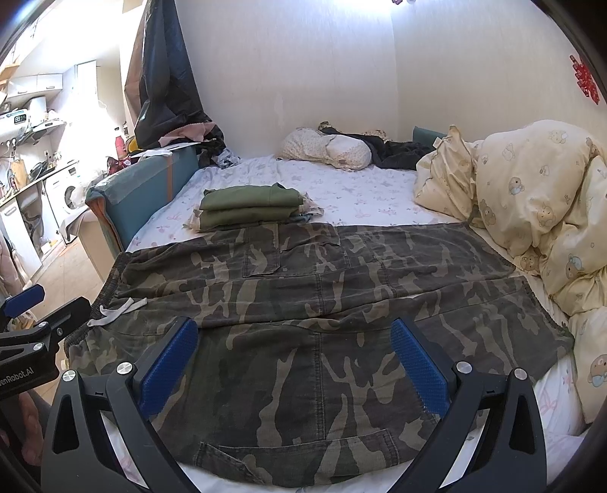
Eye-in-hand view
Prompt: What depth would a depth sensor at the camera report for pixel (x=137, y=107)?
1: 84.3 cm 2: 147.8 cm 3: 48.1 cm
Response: 1

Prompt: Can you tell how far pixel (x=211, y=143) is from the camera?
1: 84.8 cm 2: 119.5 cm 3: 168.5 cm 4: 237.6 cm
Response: 2

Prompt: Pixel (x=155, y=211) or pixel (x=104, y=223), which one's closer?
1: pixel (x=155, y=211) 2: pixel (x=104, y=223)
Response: 2

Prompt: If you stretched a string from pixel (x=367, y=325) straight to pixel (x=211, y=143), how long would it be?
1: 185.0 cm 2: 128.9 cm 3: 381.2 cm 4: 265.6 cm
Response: 2

